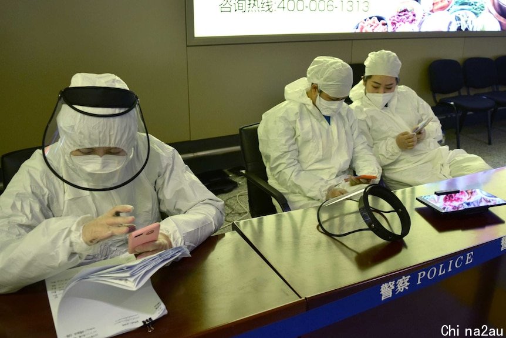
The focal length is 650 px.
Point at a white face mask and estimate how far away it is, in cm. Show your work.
Pixel: (99, 163)
Edge pixels: (74, 163), (124, 163)
Size in pixels = 124 − 74 = 50 px
Real size ≈ 12.9 cm
Distance = focal length × real size / size in pixels = 650 × 12.9 / 50 = 167.7 cm
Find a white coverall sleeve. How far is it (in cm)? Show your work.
Pixel: (186, 204)
Edge pixels: (168, 151), (201, 242)
Size in pixels = √((201 − 168)² + (242 − 151)²) = 97 px
Real size ≈ 28.1 cm
Distance = focal length × real size / size in pixels = 650 × 28.1 / 97 = 188.3 cm
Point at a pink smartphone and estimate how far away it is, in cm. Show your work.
Pixel: (142, 236)
Edge pixels: (128, 246), (159, 226)
Size in pixels = √((159 − 128)² + (246 − 226)²) = 37 px
Real size ≈ 9.0 cm
Distance = focal length × real size / size in pixels = 650 × 9.0 / 37 = 158.1 cm
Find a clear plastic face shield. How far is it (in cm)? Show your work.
Pixel: (96, 138)
Edge pixels: (82, 188), (110, 87)
Size in pixels = √((110 − 82)² + (188 − 87)²) = 105 px
Real size ≈ 27.0 cm
Distance = focal length × real size / size in pixels = 650 × 27.0 / 105 = 167.1 cm
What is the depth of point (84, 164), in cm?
166.5
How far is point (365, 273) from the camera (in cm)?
162.1
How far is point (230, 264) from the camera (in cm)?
166.1
